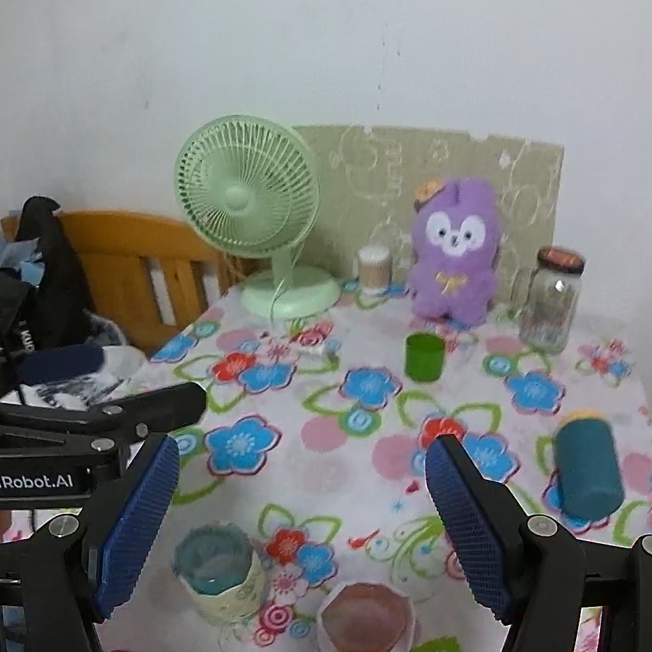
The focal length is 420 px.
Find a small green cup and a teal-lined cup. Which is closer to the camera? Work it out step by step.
Small green cup: pixel (423, 356), depth ≈ 50.2 cm
Teal-lined cup: pixel (219, 570), depth ≈ 25.5 cm
Depths: 25.5 < 50.2
Answer: teal-lined cup
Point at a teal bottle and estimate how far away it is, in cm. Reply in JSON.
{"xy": [586, 460], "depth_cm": 32.1}
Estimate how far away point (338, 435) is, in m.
0.46
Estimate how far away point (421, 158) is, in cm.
62.4
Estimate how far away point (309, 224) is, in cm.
58.5
